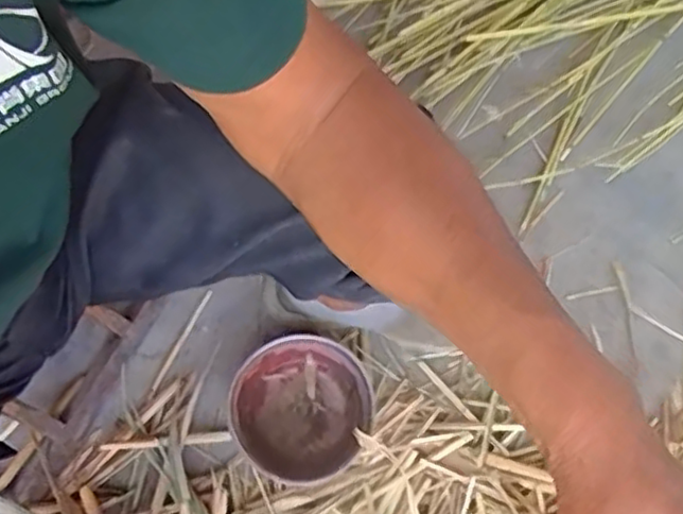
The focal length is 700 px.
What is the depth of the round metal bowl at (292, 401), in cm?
80.7
